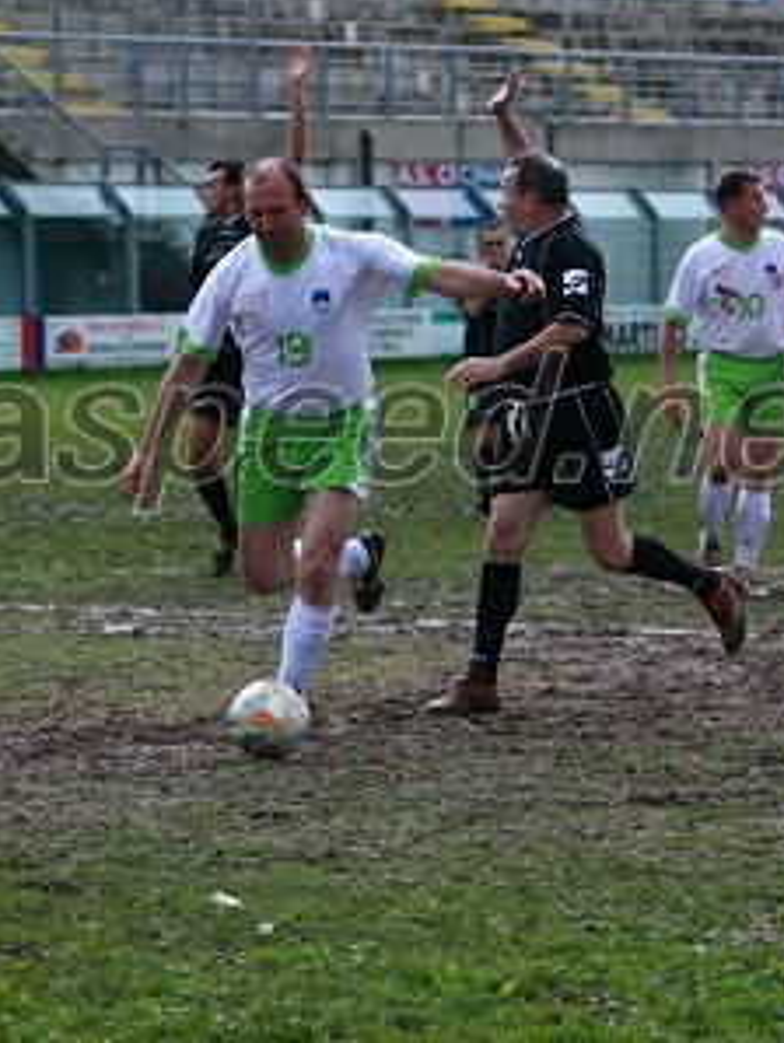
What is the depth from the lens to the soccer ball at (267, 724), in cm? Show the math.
Edges: (225, 719), (310, 719)
Actual size across the line of sight ≈ 28.0 cm
Apparent size = 310 - 225 = 85 px
Focal length ≈ 3240 px
Depth = focal length · actual size / apparent size = 3240 · 28.0 / 85 = 1067.3 cm
